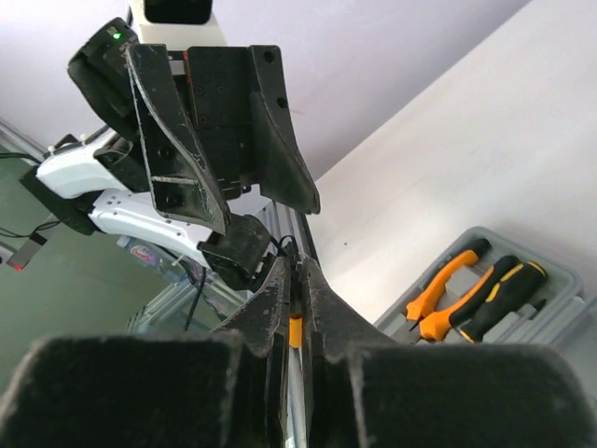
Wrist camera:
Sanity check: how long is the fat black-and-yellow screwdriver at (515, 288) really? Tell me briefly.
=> Around 85 millimeters, longest side.
